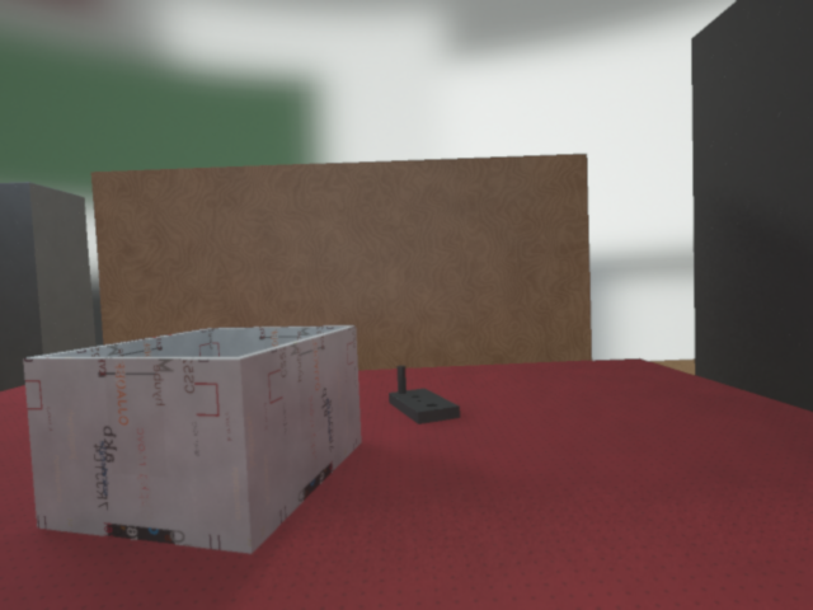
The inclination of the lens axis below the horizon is 3°.
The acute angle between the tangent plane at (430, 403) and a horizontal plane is 1°.
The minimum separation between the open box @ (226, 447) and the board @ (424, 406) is 2.9 inches.
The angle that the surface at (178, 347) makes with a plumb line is 0°.
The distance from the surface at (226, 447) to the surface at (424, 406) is 11.1 inches.
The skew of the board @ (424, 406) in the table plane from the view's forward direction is 20°.
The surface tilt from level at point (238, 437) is 90°.
